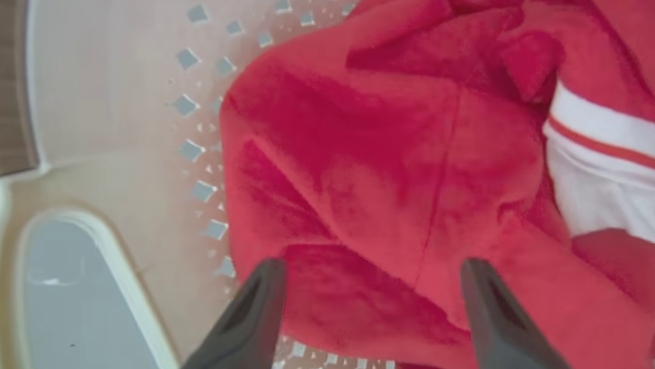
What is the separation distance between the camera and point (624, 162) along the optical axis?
11.7cm

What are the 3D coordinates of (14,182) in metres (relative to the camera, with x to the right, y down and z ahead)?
(-0.073, 0.000, 0.110)

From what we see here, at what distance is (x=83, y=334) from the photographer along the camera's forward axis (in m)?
0.320

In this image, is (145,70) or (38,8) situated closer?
(38,8)

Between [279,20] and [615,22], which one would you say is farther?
[279,20]

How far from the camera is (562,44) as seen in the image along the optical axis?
0.110 m

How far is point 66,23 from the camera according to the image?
11.1cm

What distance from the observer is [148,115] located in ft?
0.458

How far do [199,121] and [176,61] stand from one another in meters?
0.021

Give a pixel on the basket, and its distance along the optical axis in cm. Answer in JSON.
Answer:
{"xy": [106, 31], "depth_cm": 12.0}

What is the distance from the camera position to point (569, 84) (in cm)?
11.3

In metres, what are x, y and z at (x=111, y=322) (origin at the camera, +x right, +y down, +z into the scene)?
(-0.144, 0.093, 0.308)

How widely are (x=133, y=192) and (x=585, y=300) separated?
0.443 ft

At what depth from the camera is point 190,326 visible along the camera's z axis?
0.138 meters

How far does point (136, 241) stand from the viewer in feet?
0.441

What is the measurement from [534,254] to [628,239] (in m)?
0.041

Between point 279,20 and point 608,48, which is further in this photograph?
point 279,20

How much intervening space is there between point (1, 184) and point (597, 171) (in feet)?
0.507

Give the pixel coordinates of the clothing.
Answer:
(385, 158)
